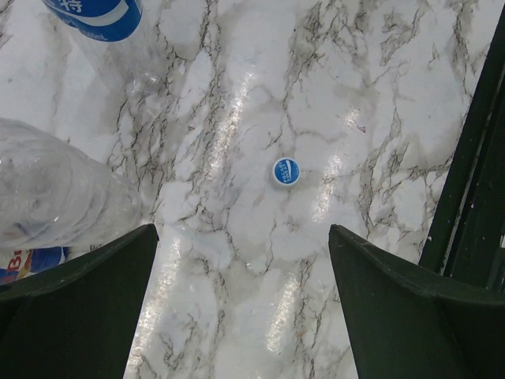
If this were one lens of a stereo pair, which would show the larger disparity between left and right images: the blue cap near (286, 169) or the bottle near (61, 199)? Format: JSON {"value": "the bottle"}
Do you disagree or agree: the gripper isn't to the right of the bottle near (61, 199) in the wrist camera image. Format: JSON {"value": "disagree"}
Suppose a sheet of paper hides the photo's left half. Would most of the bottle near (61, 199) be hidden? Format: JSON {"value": "yes"}
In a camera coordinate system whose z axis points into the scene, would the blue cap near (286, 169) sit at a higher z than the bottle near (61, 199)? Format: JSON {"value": "yes"}
